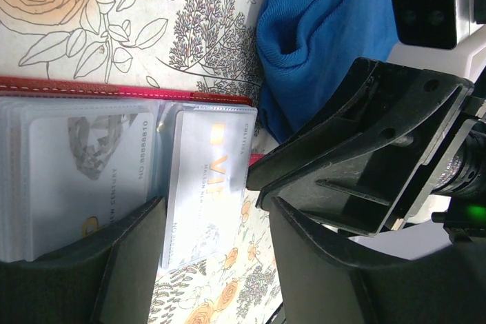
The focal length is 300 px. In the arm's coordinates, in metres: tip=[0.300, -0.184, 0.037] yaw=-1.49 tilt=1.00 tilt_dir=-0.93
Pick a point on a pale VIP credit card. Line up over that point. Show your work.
Pale VIP credit card: pixel (213, 134)
Where the gripper would land: (194, 189)
Gap right in the picture ≈ 0.014 m
Gap up in the picture ≈ 0.028 m
Picture right, in the arm's axes = (cos(yaw), sin(yaw)) = (cos(-1.49), sin(-1.49)) = (0.081, -0.997)
Picture up, in the arm's axes = (-sin(yaw), cos(yaw)) = (0.997, 0.081)
Move = gap right · picture right + gap up · picture up = 0.014 · (0.081, -0.997) + 0.028 · (0.997, 0.081) = (0.029, -0.012) m
Target = tip + move = (0.300, -0.184) + (0.029, -0.012) = (0.329, -0.196) m
Distance to move = √(0.029² + (-0.012)²) = 0.031 m
Lined up before moving (within 0.02 m)? 0.031 ≥ 0.02, so no
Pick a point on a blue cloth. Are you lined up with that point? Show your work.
Blue cloth: pixel (320, 29)
Where the gripper would land: (194, 189)
Gap right in the picture ≈ 0.104 m
Gap up in the picture ≈ 0.080 m
Picture right, in the arm's axes = (cos(yaw), sin(yaw)) = (cos(-1.49), sin(-1.49)) = (0.081, -0.997)
Picture up, in the arm's axes = (-sin(yaw), cos(yaw)) = (0.997, 0.081)
Move = gap right · picture right + gap up · picture up = 0.104 · (0.081, -0.997) + 0.080 · (0.997, 0.081) = (0.088, -0.097) m
Target = tip + move = (0.300, -0.184) + (0.088, -0.097) = (0.388, -0.281) m
Distance to move = √(0.088² + (-0.097)²) = 0.131 m
Lined up (within 0.02 m)? 0.131 ≥ 0.02, so no
